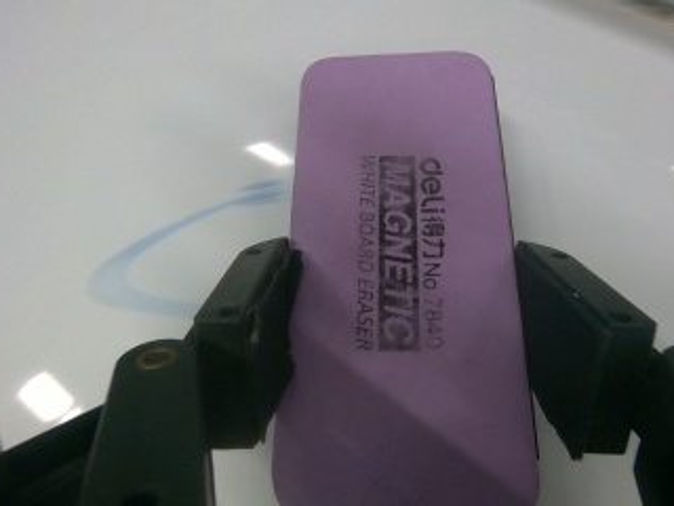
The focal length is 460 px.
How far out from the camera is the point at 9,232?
14.6 cm

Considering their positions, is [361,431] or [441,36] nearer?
[361,431]

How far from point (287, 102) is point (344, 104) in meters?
0.060

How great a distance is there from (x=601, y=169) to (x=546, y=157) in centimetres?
1.7

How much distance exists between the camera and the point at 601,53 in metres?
0.150

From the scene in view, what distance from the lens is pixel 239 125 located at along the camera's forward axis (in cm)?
15.3

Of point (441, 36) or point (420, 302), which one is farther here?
point (441, 36)

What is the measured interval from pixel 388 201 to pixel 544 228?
63 mm

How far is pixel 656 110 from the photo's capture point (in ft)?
0.463

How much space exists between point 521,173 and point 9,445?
16.2cm

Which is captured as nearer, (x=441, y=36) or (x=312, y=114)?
(x=312, y=114)

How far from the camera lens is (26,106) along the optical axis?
6.48 inches

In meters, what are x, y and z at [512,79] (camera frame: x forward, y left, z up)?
(0.150, -0.059, 0.058)

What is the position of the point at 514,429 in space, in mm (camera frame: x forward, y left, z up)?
(77, -31, -30)

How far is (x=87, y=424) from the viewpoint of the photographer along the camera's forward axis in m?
0.064

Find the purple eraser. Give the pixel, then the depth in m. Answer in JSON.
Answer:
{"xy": [399, 294], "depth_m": 0.085}

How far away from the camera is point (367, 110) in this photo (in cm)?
10.0

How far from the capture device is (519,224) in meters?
0.132
